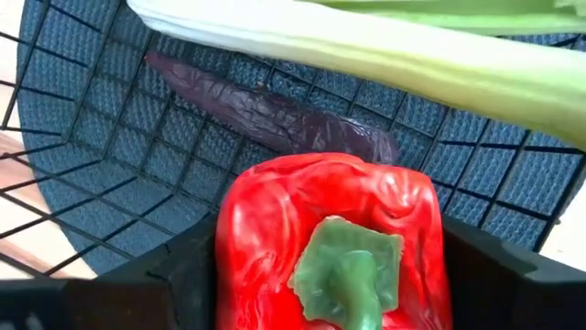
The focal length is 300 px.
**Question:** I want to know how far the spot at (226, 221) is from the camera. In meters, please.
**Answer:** About 0.076m.

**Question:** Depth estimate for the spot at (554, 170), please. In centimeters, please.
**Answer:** Approximately 18.8cm.

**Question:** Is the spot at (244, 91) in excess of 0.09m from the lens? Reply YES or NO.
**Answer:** YES

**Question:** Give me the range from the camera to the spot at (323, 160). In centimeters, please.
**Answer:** It's 7.9cm away.

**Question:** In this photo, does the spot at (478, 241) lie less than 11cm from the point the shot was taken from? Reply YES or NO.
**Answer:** YES

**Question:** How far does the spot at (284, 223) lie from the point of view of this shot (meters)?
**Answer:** Roughly 0.074m.

